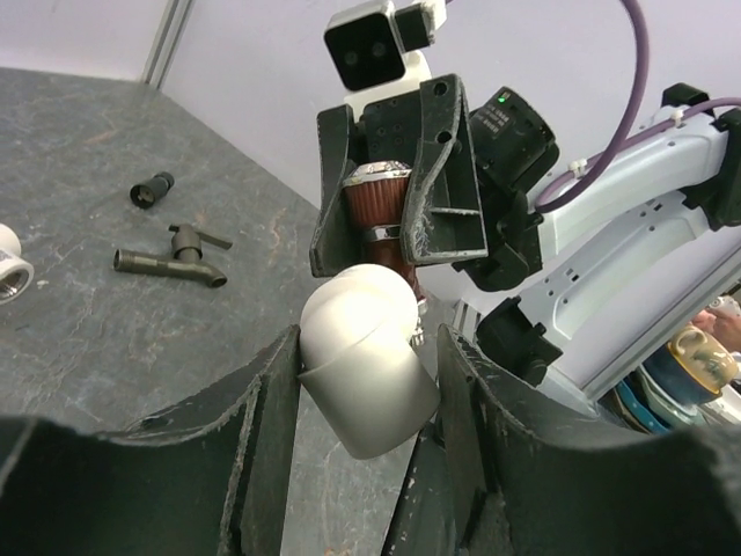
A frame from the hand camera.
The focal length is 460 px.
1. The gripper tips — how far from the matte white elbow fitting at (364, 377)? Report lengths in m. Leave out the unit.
0.023
